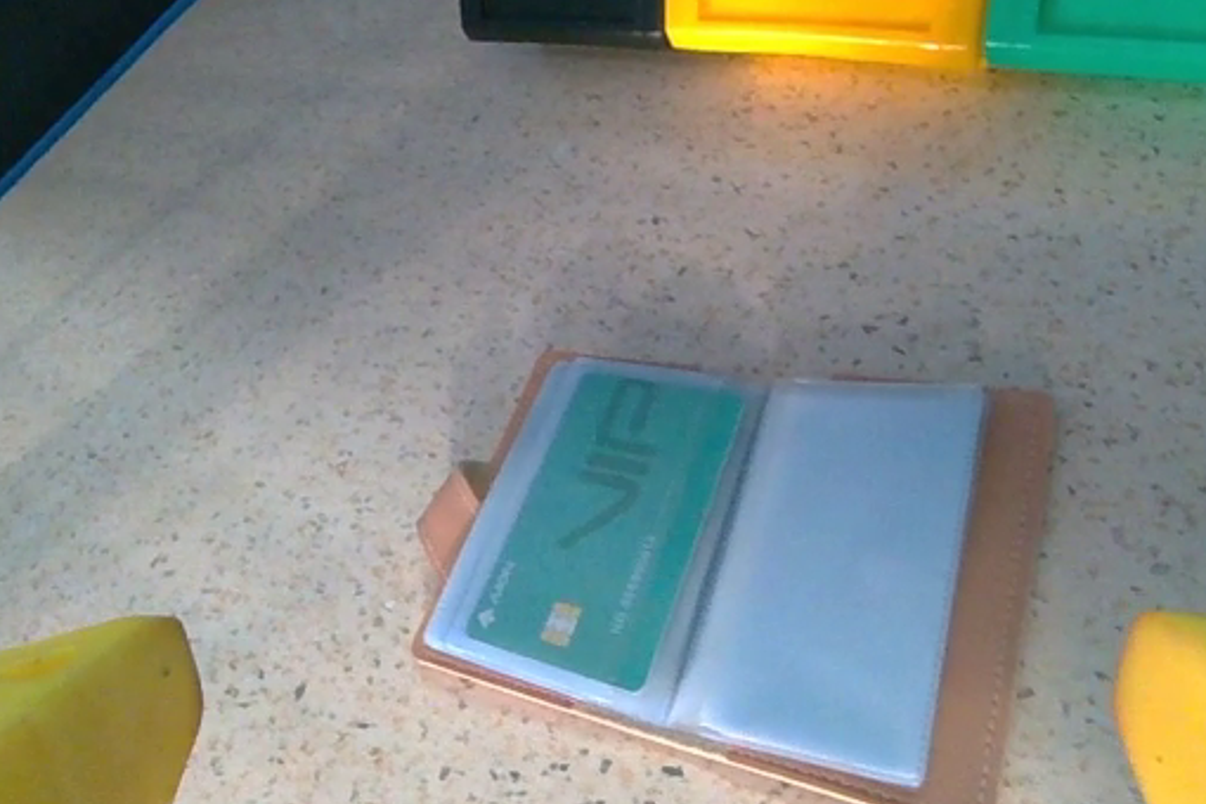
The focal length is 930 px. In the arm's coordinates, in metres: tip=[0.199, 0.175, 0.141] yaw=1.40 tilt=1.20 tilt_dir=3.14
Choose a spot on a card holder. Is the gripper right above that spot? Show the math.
Card holder: at (949, 795)
Going straight down, the gripper lands: below the image
Error right in the image ≈ 0.011 m
Error up in the image ≈ 0.014 m
Image right, in the arm's axes = (cos(yaw), sin(yaw)) = (cos(1.40), sin(1.40)) = (0.170, 0.985)
Image up, in the arm's axes = (-sin(yaw), cos(yaw)) = (-0.985, 0.170)
Move = error right × image right + error up × image up = 0.011 × (0.170, 0.985) + 0.014 × (-0.985, 0.170) = (-0.012, 0.013) m
New position = tip + move = (0.199, 0.175) + (-0.012, 0.013) = (0.187, 0.188) m
Distance to move = √((-0.012)² + 0.013²) = 0.018 m
Lined up (within 0.02 m)? 0.018 < 0.02, so yes
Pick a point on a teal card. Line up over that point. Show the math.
Teal card: at (585, 580)
Going straight down, the gripper lands: below the image
Error right in the image ≈ -0.069 m
Error up in the image ≈ 0.073 m
Image right, in the arm's axes = (cos(yaw), sin(yaw)) = (cos(1.40), sin(1.40)) = (0.170, 0.985)
Image up, in the arm's axes = (-sin(yaw), cos(yaw)) = (-0.985, 0.170)
Move = error right × image right + error up × image up = -0.069 × (0.170, 0.985) + 0.073 × (-0.985, 0.170) = (-0.084, -0.056) m
New position = tip + move = (0.199, 0.175) + (-0.084, -0.056) = (0.115, 0.119) m
Distance to move = √((-0.084)² + (-0.056)²) = 0.101 m
Already lined up (within 0.02 m)? 0.101 ≥ 0.02, so no
